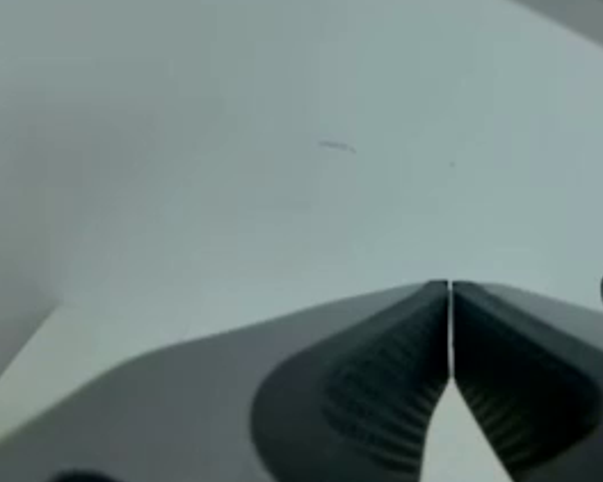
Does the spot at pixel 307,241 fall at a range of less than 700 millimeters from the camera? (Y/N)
Y
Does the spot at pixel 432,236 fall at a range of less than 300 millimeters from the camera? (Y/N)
N
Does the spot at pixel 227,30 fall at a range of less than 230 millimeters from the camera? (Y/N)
N
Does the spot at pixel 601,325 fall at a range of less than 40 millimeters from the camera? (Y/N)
N
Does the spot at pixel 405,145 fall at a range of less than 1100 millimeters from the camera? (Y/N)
Y
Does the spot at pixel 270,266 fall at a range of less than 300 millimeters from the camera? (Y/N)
N
